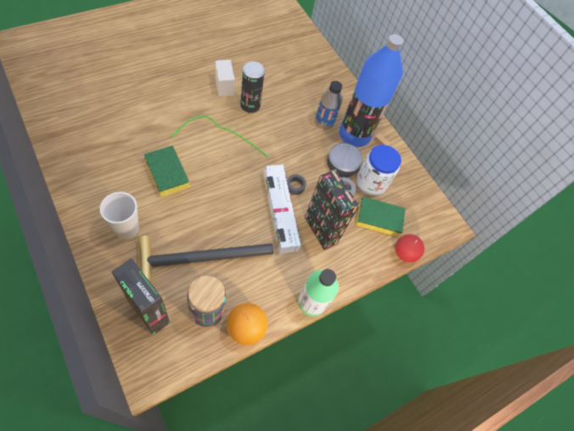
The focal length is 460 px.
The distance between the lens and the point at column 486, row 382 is 114 centimetres.
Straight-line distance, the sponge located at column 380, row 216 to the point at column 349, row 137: 23 centimetres.
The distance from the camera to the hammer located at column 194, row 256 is 96 centimetres.
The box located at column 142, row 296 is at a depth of 76 centimetres.
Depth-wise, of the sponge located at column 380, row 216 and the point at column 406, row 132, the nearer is the sponge located at column 380, row 216.
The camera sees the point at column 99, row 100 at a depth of 115 centimetres.
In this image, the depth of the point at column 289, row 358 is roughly 165 centimetres.
